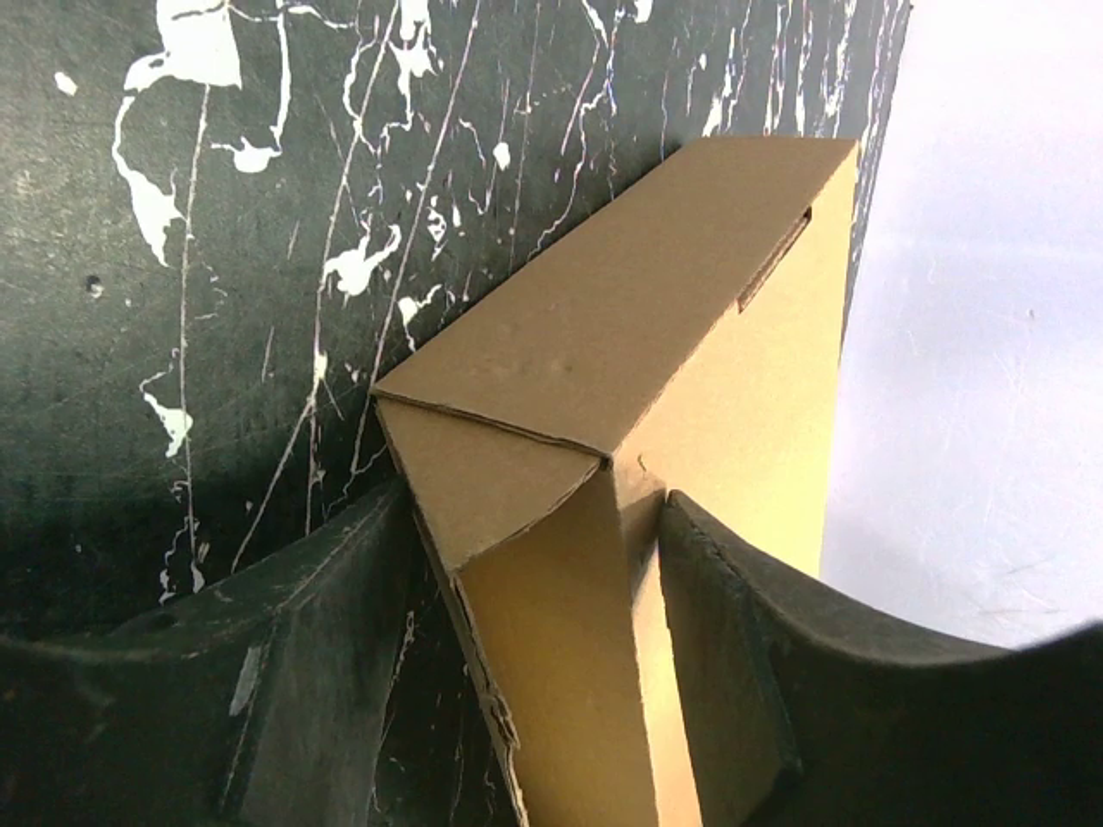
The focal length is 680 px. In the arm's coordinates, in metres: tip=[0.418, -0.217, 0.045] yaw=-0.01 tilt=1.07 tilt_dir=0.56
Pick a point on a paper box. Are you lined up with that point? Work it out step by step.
Paper box: pixel (638, 329)
Going straight down, the gripper lands at: (418, 467)
Gap right in the picture ≈ 0.024 m
Gap up in the picture ≈ 0.035 m
Picture right, in the arm's axes = (cos(yaw), sin(yaw)) = (cos(-0.01), sin(-0.01)) = (1.000, -0.010)
Picture up, in the arm's axes = (-sin(yaw), cos(yaw)) = (0.010, 1.000)
Move = gap right · picture right + gap up · picture up = 0.024 · (1.000, -0.010) + 0.035 · (0.010, 1.000) = (0.024, 0.035) m
Target = tip + move = (0.418, -0.217) + (0.024, 0.035) = (0.442, -0.182) m
Length of the move = √(0.024² + 0.035²) = 0.042 m
Lined up (within 0.02 m)? 0.042 ≥ 0.02, so no
